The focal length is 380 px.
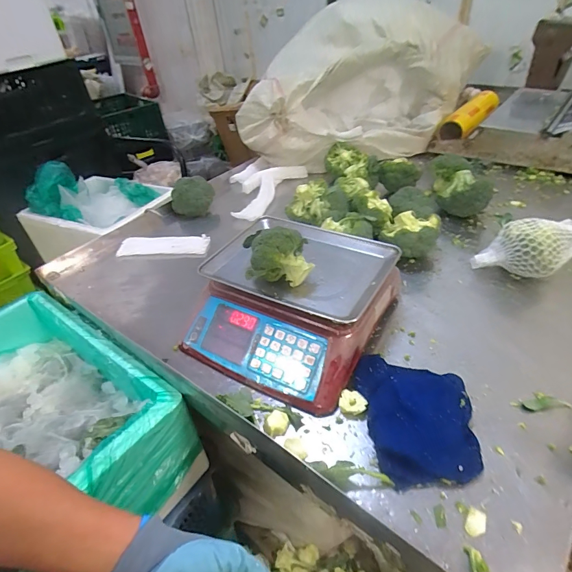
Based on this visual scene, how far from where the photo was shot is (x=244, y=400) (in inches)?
23.63

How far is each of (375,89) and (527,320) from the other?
0.922 m

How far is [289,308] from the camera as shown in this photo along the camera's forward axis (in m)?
0.634

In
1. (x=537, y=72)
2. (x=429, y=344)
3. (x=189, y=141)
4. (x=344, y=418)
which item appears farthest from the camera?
(x=189, y=141)

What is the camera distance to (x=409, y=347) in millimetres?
681

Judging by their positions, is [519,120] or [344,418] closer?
[344,418]

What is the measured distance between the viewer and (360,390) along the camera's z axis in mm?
590

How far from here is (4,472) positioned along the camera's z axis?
0.339 metres

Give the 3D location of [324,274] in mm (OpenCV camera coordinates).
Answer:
(71, -22, 696)

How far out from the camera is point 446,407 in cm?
53.9

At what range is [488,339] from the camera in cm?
67.9

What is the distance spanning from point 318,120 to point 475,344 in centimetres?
97.6

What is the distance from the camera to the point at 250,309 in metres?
0.680

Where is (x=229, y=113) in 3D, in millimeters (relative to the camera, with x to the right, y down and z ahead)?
(-372, -1129, 2483)

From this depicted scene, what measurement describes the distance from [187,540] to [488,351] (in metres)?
0.549

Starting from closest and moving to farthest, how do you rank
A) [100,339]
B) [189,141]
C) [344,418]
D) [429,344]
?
[344,418] → [429,344] → [100,339] → [189,141]

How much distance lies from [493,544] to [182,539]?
1.146 feet

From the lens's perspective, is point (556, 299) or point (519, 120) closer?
point (556, 299)

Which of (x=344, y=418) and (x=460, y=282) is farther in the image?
(x=460, y=282)

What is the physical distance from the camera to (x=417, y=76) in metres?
1.236

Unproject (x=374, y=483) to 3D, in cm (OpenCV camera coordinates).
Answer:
(11.7, 26.1, 50.1)

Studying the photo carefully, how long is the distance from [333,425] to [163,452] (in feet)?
1.012

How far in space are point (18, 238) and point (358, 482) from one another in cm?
172.9
